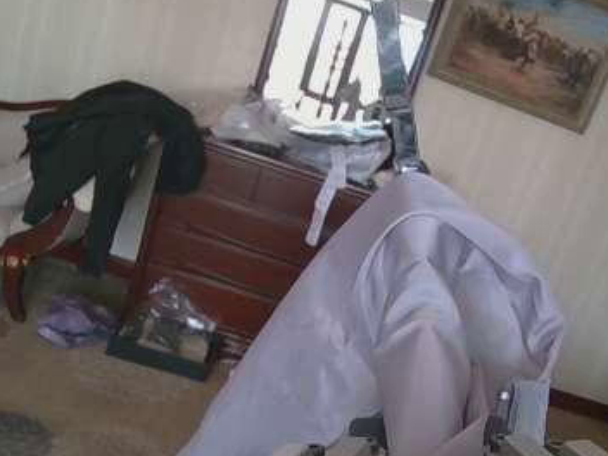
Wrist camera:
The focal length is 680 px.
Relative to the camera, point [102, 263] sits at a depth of 2.683m.
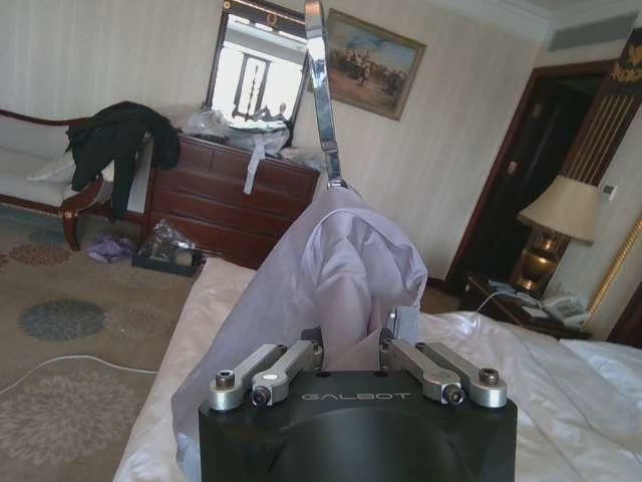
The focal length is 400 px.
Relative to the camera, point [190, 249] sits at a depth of 2.959m.
